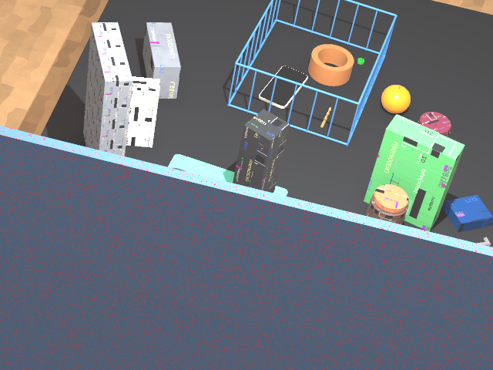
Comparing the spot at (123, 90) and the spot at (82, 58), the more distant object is the spot at (82, 58).
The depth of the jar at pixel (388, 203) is 2.5 m.
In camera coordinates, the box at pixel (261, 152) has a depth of 2.5 m.
